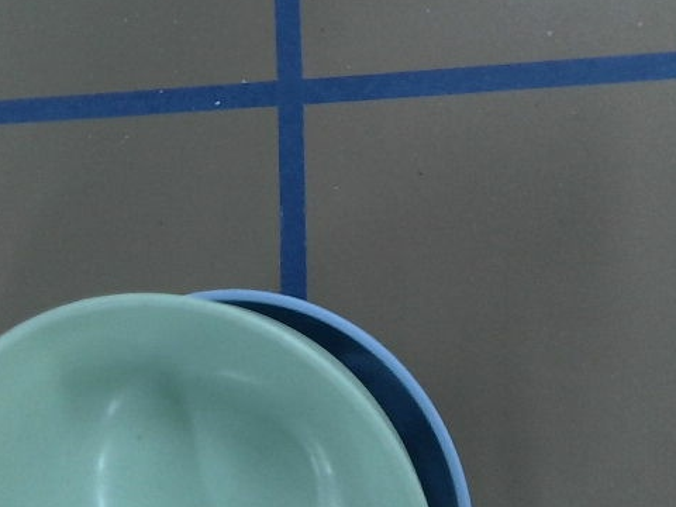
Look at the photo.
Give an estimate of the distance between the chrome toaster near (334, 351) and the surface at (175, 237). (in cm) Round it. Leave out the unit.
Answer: not in view
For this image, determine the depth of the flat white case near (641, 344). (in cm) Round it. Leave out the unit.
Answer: flat white case not visible
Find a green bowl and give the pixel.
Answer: (165, 438)
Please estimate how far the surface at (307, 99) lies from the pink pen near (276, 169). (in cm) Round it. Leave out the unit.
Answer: pink pen not found
